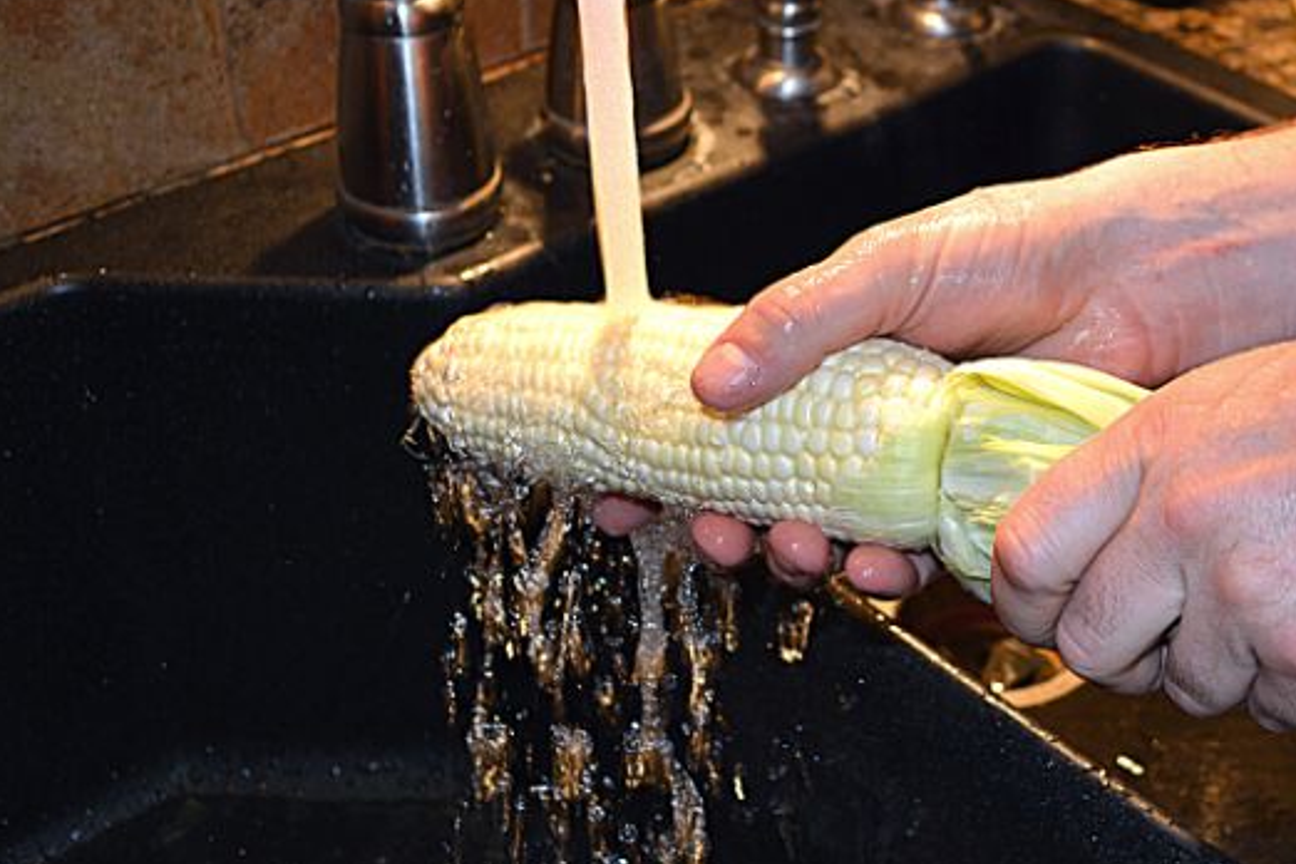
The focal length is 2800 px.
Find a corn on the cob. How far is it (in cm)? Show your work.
Position in the image: (778, 450)
Edge pixels: (415, 381), (1111, 420)
Apparent span = √((1111 − 415)² + (420 − 381)²) = 697 px
Actual span ≈ 21.4 cm
Distance = focal length × actual span ÷ apparent span = 2800 × 21.4 ÷ 697 = 86.0 cm
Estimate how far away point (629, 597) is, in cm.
98.6
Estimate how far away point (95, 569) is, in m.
0.964
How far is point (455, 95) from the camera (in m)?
0.970
